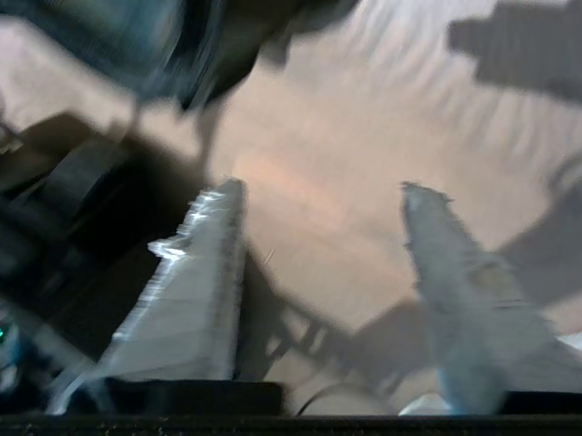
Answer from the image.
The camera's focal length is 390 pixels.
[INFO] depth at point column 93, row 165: 48 cm
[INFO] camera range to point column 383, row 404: 74 cm
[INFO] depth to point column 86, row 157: 48 cm
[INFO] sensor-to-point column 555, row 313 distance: 41 cm
